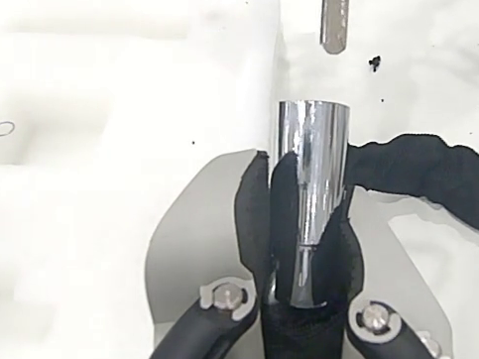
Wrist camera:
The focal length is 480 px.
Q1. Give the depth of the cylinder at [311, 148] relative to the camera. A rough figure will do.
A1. 12 centimeters, roughly.

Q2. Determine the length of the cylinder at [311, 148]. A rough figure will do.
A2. It's 5 centimeters long.

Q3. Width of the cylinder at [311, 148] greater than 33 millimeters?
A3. no

